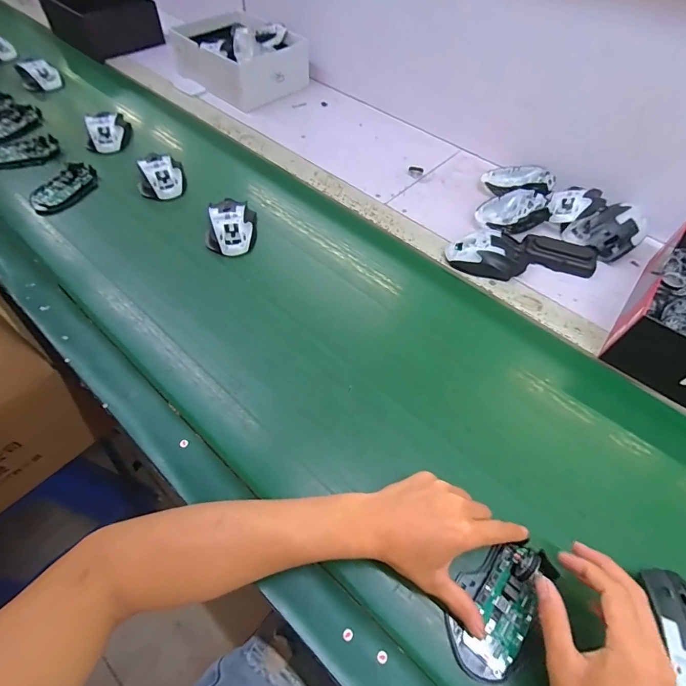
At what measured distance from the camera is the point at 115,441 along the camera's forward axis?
1.069 metres

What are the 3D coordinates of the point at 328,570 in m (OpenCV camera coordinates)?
(-0.013, 0.209, 0.362)

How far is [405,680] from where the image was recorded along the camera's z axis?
0.318 meters

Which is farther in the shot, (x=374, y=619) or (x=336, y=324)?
(x=336, y=324)

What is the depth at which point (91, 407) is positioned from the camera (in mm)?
658

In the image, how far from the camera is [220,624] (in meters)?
0.943

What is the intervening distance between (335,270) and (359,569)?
1.234 feet

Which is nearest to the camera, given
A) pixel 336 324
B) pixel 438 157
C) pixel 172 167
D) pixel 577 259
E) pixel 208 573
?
pixel 208 573

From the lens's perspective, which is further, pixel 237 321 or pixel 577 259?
pixel 577 259

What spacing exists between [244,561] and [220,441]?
14.1 centimetres

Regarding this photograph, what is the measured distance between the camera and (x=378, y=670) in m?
0.321

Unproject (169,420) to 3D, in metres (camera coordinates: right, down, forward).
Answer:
(-0.193, 0.085, 0.437)

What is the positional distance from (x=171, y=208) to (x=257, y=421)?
417 millimetres

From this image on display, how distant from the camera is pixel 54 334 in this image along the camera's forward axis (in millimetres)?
479

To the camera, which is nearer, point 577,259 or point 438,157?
point 577,259

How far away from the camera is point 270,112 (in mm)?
823

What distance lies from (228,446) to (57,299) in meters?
0.317

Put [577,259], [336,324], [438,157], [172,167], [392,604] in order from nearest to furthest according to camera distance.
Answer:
[392,604] < [336,324] < [577,259] < [172,167] < [438,157]

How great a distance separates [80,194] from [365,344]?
53.7 centimetres

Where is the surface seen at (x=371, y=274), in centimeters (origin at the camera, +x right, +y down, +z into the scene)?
(4.2, -10.0, 57.3)

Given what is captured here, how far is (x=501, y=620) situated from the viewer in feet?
1.110

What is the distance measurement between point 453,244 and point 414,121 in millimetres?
392

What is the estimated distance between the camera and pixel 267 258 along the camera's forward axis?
1.906ft
